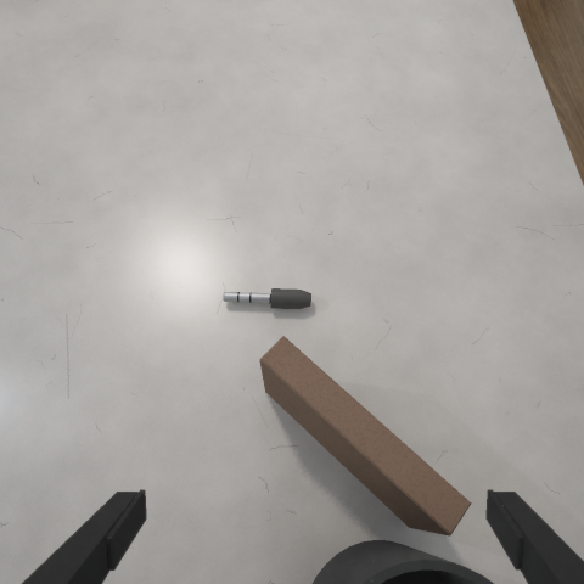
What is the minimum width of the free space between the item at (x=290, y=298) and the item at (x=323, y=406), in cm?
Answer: 4.0
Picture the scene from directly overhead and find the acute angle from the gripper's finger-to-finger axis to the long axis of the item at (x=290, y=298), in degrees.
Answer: 0
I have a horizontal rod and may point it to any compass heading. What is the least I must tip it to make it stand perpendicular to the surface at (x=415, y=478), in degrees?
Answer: 90
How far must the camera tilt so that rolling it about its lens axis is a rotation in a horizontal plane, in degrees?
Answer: 26
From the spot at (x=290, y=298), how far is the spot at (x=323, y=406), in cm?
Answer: 9.6
